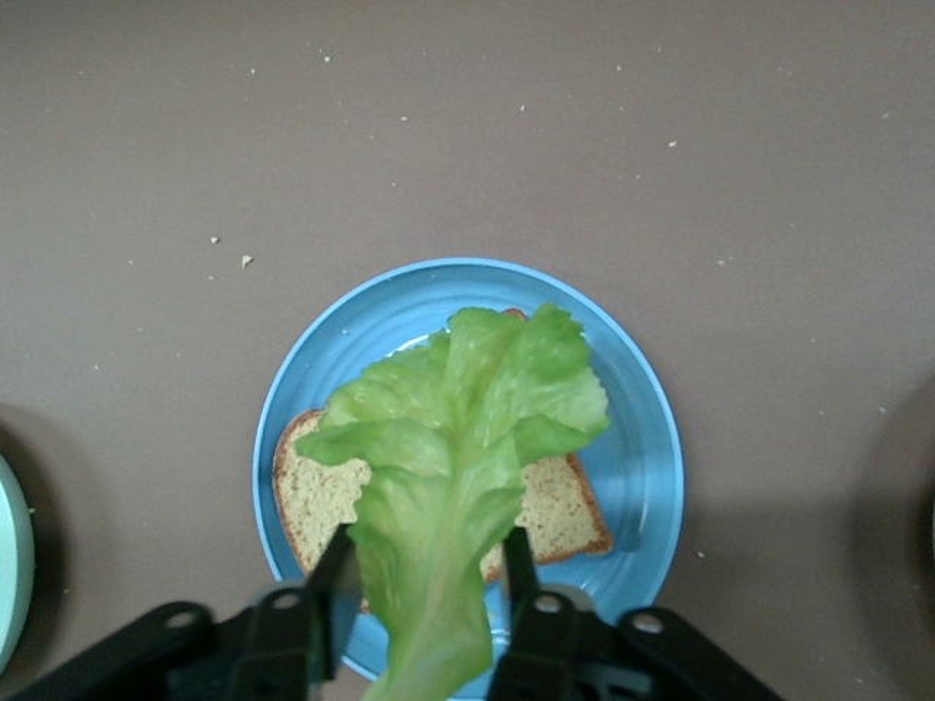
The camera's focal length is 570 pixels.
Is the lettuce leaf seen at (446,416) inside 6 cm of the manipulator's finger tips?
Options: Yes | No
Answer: Yes
